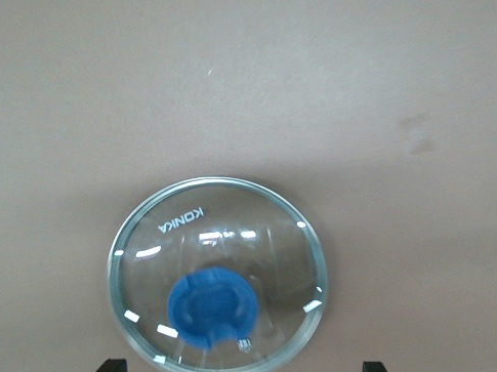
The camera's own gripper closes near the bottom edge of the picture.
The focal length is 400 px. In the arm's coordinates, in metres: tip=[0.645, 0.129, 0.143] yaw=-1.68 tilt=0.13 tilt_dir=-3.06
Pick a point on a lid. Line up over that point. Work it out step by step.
Lid: at (219, 276)
Spot straight below the gripper: (253, 257)
Gap right in the image ≈ -0.021 m
Gap up in the image ≈ 0.004 m
Image right, in the arm's axes = (cos(yaw), sin(yaw)) = (cos(-1.68), sin(-1.68)) = (-0.109, -0.994)
Image up, in the arm's axes = (-sin(yaw), cos(yaw)) = (0.994, -0.109)
Move = gap right · image right + gap up · image up = -0.021 · (-0.109, -0.994) + 0.004 · (0.994, -0.109) = (0.006, 0.020) m
Goal = tip + move = (0.645, 0.129) + (0.006, 0.020) = (0.651, 0.149) m
Distance to move = √(0.006² + 0.020²) = 0.021 m
Lined up already (within 0.02 m)? 0.021 ≥ 0.02, so no
